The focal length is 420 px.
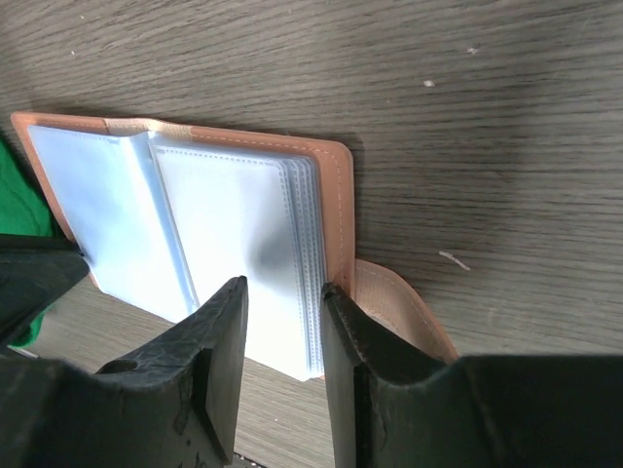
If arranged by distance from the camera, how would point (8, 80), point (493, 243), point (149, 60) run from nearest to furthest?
point (493, 243) → point (149, 60) → point (8, 80)

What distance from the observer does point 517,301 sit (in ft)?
0.398

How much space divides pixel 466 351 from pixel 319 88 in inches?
3.75

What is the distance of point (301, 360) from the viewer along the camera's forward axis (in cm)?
16.2

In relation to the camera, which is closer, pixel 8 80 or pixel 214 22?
pixel 214 22

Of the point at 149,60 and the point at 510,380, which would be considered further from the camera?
the point at 149,60

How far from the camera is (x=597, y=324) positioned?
11.4 centimetres

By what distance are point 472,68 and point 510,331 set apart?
76 mm

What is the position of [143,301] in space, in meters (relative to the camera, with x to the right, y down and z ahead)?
(-0.084, 0.034, 0.205)

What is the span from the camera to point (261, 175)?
0.420 feet

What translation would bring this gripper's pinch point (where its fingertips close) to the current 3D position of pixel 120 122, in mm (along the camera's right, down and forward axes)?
(-65, -64, 13)

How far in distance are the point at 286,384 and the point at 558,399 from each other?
0.184 meters

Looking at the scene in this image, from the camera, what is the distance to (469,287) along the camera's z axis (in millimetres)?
126

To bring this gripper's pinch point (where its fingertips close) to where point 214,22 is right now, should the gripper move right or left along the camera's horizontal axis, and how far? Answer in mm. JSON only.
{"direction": "left", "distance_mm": 18}

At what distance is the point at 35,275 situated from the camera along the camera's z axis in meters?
0.190

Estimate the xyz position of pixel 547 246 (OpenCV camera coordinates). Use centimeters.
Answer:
(6.0, 0.3, 11.0)

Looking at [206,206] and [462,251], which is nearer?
[462,251]

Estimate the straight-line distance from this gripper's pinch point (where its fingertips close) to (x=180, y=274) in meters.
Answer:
0.054

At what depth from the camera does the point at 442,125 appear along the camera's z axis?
0.351ft

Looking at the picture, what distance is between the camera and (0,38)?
6.93 inches

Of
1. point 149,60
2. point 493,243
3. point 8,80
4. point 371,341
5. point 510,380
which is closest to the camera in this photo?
point 510,380

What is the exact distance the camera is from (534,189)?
104 millimetres

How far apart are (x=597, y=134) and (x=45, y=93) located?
0.203m

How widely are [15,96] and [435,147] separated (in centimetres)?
19.6

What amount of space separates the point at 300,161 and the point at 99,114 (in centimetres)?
10.0

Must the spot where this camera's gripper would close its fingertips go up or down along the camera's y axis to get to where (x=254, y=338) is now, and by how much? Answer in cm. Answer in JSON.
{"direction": "down", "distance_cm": 2.3}

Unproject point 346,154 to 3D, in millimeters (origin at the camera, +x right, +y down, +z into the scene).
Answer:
(10, -23, 121)
